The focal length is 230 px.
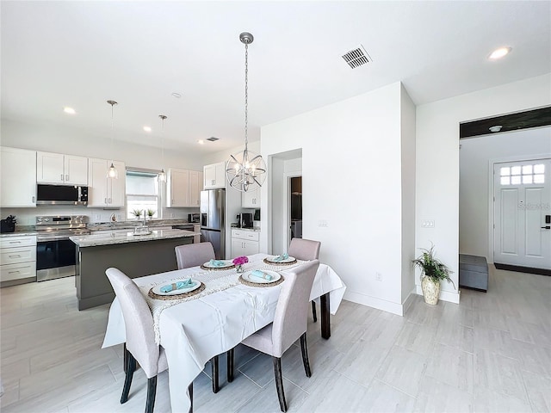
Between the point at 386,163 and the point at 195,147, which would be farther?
the point at 195,147

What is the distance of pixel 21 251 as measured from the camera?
3.97 meters

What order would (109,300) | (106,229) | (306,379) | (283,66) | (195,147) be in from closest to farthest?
(306,379), (283,66), (109,300), (106,229), (195,147)

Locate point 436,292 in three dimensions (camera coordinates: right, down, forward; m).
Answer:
(2.19, 1.18, 3.17)

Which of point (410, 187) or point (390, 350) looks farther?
point (410, 187)

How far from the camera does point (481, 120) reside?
10.8 feet

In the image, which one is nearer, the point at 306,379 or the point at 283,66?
the point at 306,379

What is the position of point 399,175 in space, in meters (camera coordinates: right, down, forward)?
(1.56, -0.39, 2.93)

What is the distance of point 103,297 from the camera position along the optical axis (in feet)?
10.6

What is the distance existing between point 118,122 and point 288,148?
129 inches

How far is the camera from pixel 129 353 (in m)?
1.67

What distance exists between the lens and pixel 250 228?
5.02 meters

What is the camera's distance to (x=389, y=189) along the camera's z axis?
2.99 metres

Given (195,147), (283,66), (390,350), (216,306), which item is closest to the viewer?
(216,306)

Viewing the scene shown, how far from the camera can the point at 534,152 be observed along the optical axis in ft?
15.6

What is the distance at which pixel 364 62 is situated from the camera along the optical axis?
8.36ft

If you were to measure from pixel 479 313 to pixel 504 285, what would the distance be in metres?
1.67

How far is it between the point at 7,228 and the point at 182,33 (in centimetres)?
461

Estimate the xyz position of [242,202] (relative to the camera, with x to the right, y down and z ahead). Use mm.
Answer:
(-793, -93, 5559)

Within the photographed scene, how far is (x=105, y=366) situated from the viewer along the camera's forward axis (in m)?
2.01

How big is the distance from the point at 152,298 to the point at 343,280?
2.69m

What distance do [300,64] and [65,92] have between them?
326 cm

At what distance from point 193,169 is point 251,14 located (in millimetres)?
5660
